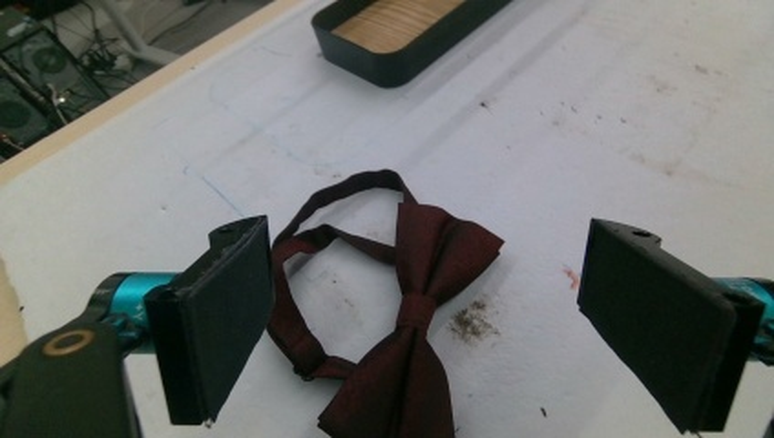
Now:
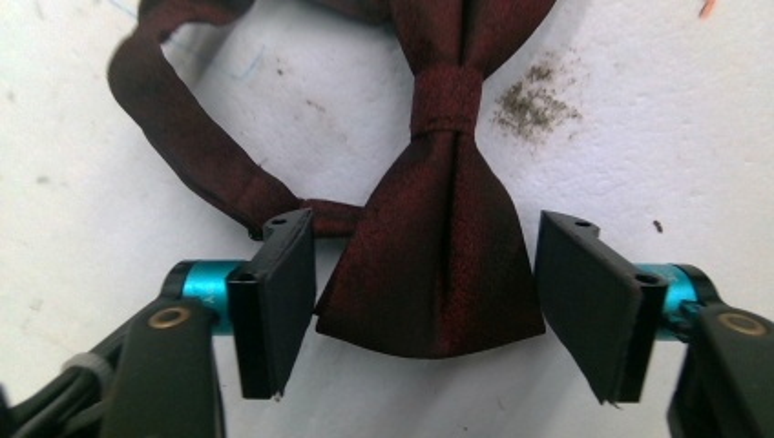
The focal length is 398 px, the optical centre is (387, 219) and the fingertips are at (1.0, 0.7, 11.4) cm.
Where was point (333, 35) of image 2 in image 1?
[366, 266]
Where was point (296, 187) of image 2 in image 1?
[327, 348]
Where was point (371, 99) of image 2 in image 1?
[381, 304]
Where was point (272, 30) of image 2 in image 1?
[335, 259]
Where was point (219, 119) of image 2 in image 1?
[297, 301]
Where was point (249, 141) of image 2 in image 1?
[308, 316]
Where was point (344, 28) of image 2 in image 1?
[373, 264]
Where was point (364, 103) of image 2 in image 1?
[376, 306]
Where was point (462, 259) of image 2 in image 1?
[410, 403]
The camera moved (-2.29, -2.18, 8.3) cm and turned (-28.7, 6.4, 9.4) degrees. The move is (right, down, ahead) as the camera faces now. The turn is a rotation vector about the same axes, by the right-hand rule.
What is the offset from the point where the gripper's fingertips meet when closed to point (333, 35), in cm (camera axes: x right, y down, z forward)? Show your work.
In image 1: (366, 266)
Lens distortion: small
With the camera's turn undone = (366, 266) rotated by (28.7, -6.4, -9.4) degrees = (308, 66)
Shift in y = 66 - 35 = 31 px
Pixels from centre = 66 - 219 = -153 px
Depth = (focal length * move down - pixels from centre * move ahead) / shift = (398 * (-2.18) - (-153) * 8.3) / 31 = (-867.64 - (-1269.9)) / 31 = 402.26 / 31 = 13.0 cm
Right of the camera = (x - centre x) * depth / focal length = (333 - 387) * 13.0 / 398 = -1.8 cm
Down from the camera = (y - centre y) * depth / focal length = (35 - 219) * 13.0 / 398 = -6.0 cm
Offset = (right, down, depth) - fingertips = (-1.8, -6.0, 13.0) - (1.0, 0.7, 11.4) = (-2.8, -6.7, 1.6) cm
Between the fingers? no
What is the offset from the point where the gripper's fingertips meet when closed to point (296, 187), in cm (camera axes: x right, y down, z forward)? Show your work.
In image 1: (327, 348)
Lens distortion: small, but the parallax is too slight for a reliable depth
Estimated depth ~ 12.1 cm
Right of the camera = (x - centre x) * depth / focal length = (296 - 387) * 12.1 / 398 = -2.8 cm
Down from the camera = (y - centre y) * depth / focal length = (187 - 219) * 12.1 / 398 = -1.0 cm
Offset = (right, down, depth) - fingertips = (-2.8, -1.0, 12.1) - (1.0, 0.7, 11.4) = (-3.8, -1.7, 0.7) cm
Between the fingers? maybe
